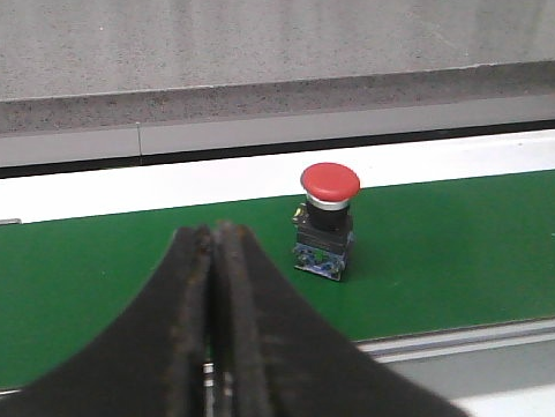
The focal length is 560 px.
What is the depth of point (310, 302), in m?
0.372
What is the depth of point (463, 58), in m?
0.636
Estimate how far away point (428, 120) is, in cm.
66.2
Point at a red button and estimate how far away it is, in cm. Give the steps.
Pixel: (327, 181)
Edge pixels: (301, 182), (359, 182)
Size in pixels = 359 − 301 = 58 px
Real size ≈ 3.6 cm
Depth = focal length × real size ÷ size in pixels = 560 × 3.6 ÷ 58 = 34.8 cm
